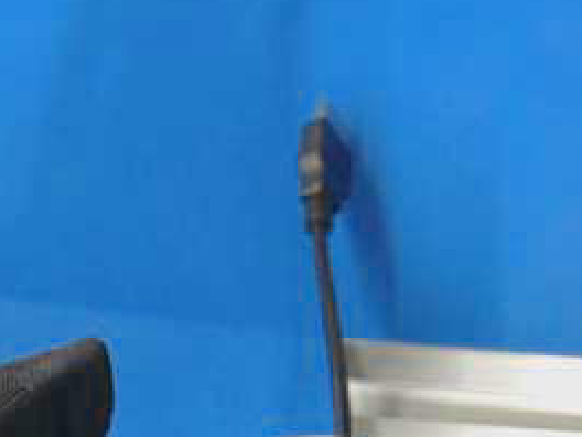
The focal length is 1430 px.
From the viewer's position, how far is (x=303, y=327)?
334 mm

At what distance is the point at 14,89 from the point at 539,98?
0.443ft

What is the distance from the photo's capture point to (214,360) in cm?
33.0

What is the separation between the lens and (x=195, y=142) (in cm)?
36.4

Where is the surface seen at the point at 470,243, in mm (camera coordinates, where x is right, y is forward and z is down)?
(44, 347, 6)

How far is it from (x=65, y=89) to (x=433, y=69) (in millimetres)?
95

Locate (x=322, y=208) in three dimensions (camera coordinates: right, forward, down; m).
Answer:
(0.007, 0.327, -0.002)

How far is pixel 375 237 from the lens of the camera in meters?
0.35

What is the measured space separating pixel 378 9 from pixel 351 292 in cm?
8.8

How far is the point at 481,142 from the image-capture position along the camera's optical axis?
363mm

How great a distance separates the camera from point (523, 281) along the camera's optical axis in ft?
1.12

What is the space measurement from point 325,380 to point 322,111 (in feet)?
0.23

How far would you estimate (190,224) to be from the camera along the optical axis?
1.149ft

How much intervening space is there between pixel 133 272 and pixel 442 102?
0.09m

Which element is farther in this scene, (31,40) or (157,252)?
(31,40)

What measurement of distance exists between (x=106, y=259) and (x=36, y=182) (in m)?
0.03

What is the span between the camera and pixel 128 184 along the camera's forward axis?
357 millimetres

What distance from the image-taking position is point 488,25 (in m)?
0.38

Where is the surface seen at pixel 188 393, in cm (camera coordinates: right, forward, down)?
(-2.3, 32.5, 4.0)

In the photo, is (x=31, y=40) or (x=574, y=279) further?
(x=31, y=40)

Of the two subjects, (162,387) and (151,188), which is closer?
(162,387)
